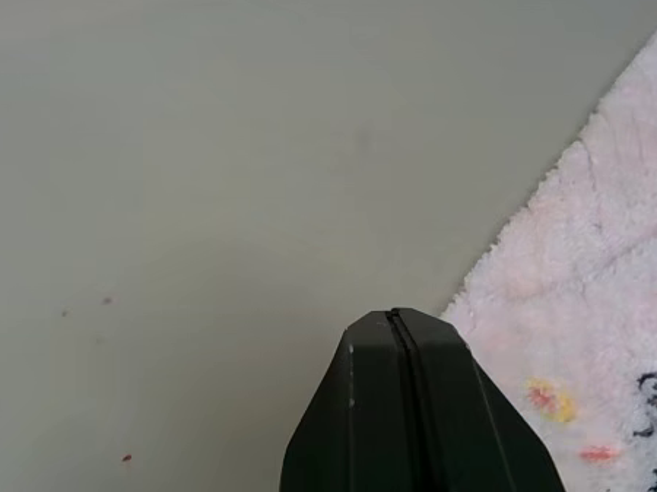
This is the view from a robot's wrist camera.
Tell me if point [629, 289] is nearer to the camera than 30 cm. Return a boolean. Answer: True
Is distance camera to point [580, 427] smaller than 10 cm? Return a boolean. Answer: False
Could you estimate how far point [403, 373] is from the camera? In cm, please. Digits only. Answer: 7.1
Looking from the camera, how much further away is point [516, 359] than point [469, 434]? In cm, please. Digits only. Answer: 8.8
